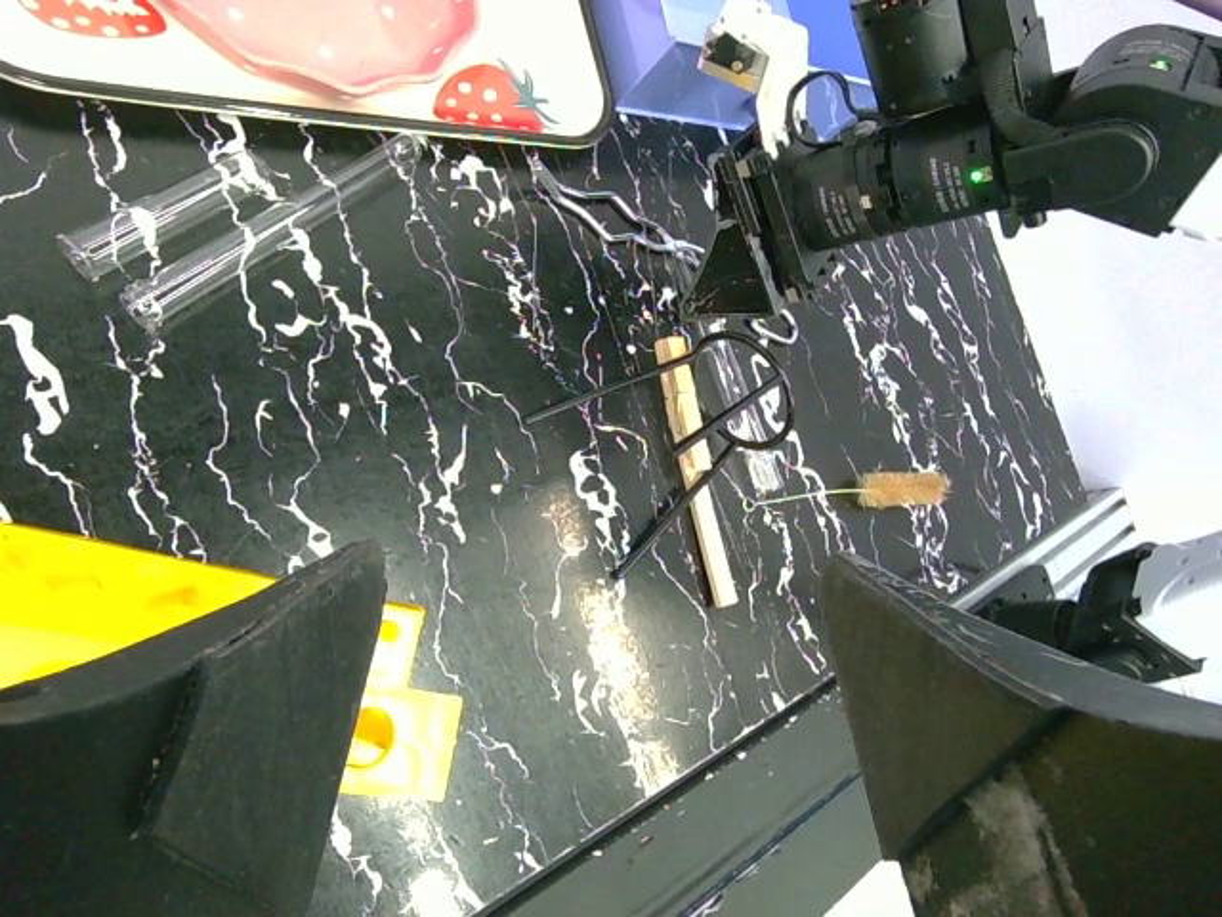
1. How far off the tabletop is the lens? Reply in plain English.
It's 37.8cm up.
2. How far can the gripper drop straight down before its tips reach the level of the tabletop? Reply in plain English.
I'd estimate 25.0cm.
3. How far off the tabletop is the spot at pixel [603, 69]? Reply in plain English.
Its height is 1.6cm.
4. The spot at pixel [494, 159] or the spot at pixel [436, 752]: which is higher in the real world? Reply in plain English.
It's the spot at pixel [436, 752].
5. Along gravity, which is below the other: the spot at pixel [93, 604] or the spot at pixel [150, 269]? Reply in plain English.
It's the spot at pixel [150, 269].
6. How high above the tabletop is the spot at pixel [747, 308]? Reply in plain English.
Its height is 5.5cm.
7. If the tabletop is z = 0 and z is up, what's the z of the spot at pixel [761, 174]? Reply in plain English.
Its height is 12.2cm.
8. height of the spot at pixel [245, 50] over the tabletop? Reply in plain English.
It's 1.6cm up.
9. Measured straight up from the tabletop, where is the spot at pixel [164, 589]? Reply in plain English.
Its height is 1.6cm.
